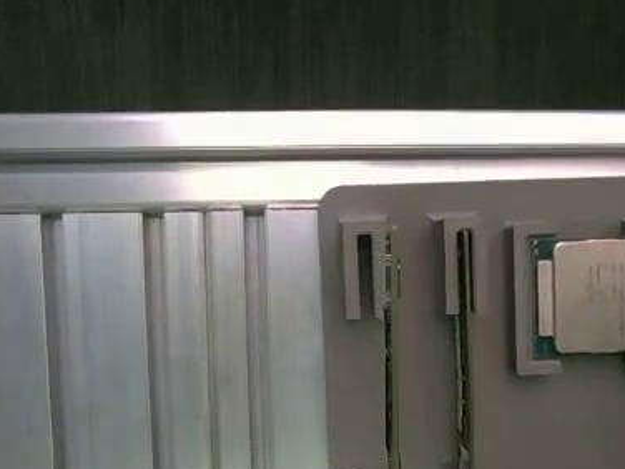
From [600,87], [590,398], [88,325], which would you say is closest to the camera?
[590,398]

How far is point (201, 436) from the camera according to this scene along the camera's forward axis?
264 mm

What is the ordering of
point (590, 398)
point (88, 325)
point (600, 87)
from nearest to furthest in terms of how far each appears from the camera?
point (590, 398), point (88, 325), point (600, 87)

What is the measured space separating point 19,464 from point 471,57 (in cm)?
100.3

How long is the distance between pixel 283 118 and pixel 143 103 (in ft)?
2.968

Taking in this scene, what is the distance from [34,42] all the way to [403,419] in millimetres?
1065

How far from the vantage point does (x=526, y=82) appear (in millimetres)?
1102

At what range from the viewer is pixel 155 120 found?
0.264 meters

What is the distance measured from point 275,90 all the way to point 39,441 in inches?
35.58

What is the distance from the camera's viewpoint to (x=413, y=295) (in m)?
0.249

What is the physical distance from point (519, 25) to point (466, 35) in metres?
0.092

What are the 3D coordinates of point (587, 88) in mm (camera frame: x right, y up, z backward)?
(466, 246, -1099)

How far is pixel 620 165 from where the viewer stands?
26.1 cm

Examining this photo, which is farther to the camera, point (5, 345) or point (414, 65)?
point (414, 65)

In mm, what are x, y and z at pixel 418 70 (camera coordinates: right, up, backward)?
(177, 270, -1107)

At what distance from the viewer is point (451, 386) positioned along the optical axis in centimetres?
24.7

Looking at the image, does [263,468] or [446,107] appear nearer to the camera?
[263,468]

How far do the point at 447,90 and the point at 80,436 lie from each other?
95.4 cm

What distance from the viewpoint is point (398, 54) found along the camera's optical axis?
3.641 feet

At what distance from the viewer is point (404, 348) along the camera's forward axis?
0.248 m

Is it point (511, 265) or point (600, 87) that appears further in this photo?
point (600, 87)

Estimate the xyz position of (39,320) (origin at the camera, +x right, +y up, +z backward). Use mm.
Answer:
(-109, -35, -268)

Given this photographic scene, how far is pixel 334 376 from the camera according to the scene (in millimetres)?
250
